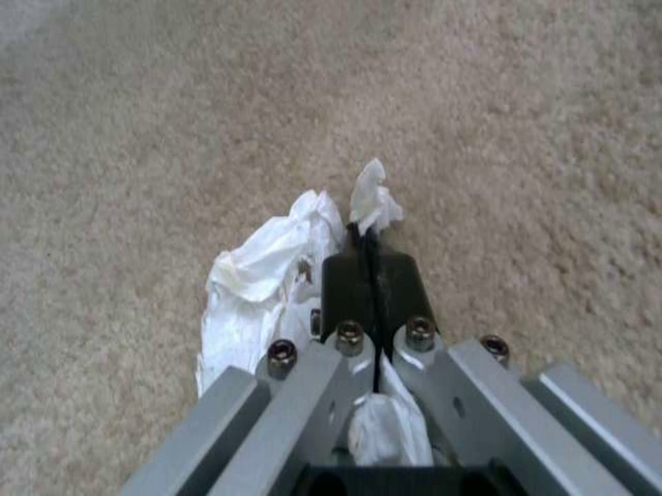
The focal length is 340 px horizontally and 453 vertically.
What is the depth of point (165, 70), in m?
0.18
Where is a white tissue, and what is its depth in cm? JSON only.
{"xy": [373, 207], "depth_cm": 12.6}
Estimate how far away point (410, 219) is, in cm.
12.7
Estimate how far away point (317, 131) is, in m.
0.15
